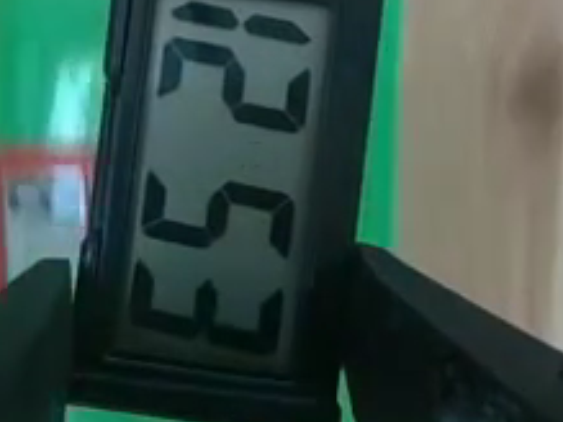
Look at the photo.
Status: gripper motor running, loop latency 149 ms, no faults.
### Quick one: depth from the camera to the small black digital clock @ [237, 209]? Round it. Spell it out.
eleven centimetres

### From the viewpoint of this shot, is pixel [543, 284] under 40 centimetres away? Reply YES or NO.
YES

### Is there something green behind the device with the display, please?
Yes, there is

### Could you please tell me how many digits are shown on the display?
Four digits

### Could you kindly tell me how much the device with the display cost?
Sorry, the photo can't tell me that

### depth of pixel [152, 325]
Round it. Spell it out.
eleven centimetres

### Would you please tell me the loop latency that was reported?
149 ms

